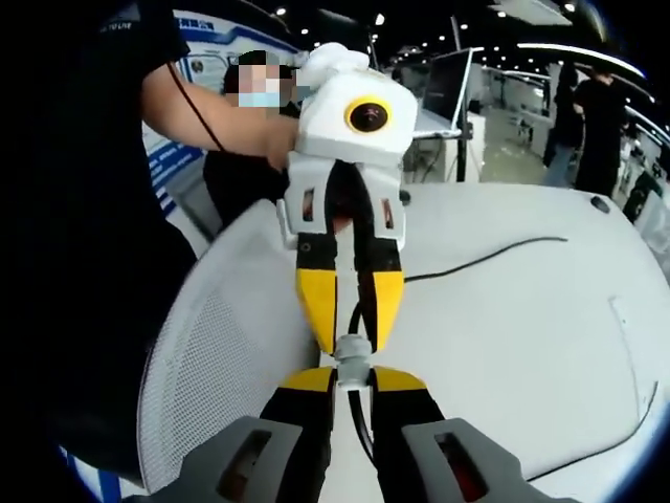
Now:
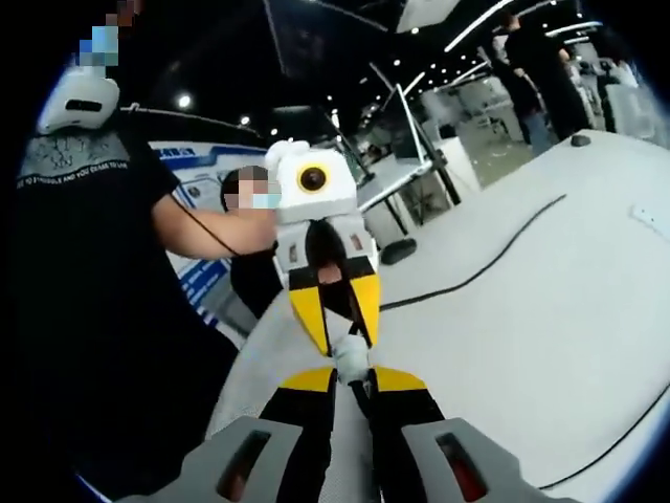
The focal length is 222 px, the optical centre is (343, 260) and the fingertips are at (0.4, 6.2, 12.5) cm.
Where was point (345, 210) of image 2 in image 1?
[387, 164]
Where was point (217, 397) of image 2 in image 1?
[165, 317]
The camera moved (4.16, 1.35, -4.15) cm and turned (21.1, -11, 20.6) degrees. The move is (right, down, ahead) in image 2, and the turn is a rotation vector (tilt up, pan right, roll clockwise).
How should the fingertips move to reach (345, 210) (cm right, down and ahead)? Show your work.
Same point in image 1: (387, 164)
Lens distortion: small
Without the rotation = (387, 164) rotated by (-21.1, 11, -20.6) degrees = (405, 232)
Disparity in x = 405 - 345 = 60 px
Pixels from centre = 405 - 343 = 62 px
Depth = (focal length × move right - pixels from centre × move ahead) / disparity = (222 × 4.16 - 62 × (-4.15)) / 60 = (923.52 - (-257.3)) / 60 = 1180.82 / 60 = 19.7 cm
Right of the camera ≈ 0.2 cm
Down from the camera ≈ -4.6 cm
Offset = (right, down, depth) - fingertips = (0.2, -4.6, 19.7) - (0.4, 6.2, 12.5) = (-0.2, -10.8, 7.2) cm
If I closed now, would that point be between the fingertips? no
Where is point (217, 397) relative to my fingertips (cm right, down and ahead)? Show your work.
Same point in image 1: (165, 317)
Lens distortion: too large to triangulate
Depth by eye ≈ 20.4 cm
Right of the camera ≈ -15.8 cm
Down from the camera ≈ 17.0 cm
Offset = (right, down, depth) - fingertips = (-15.8, 17.0, 20.4) - (0.4, 6.2, 12.5) = (-16.2, 10.8, 7.9) cm
If I closed now, would that point be between the fingertips? no
